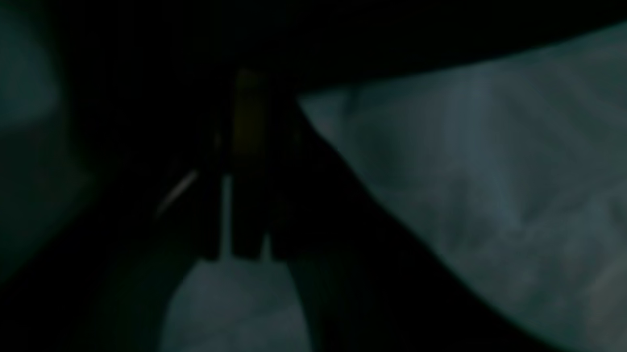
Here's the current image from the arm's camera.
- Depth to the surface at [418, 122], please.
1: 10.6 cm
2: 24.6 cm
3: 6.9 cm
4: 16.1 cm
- 4: 16.1 cm
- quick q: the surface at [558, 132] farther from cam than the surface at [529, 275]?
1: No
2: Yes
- 1: No
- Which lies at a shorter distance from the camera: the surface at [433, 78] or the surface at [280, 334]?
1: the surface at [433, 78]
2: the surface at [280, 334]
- 1: the surface at [433, 78]
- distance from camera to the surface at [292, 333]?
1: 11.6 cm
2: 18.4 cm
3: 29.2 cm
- 2: 18.4 cm
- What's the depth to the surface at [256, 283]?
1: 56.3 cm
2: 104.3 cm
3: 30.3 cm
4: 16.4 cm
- 4: 16.4 cm
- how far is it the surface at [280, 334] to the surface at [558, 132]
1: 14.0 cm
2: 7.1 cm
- 1: 14.0 cm
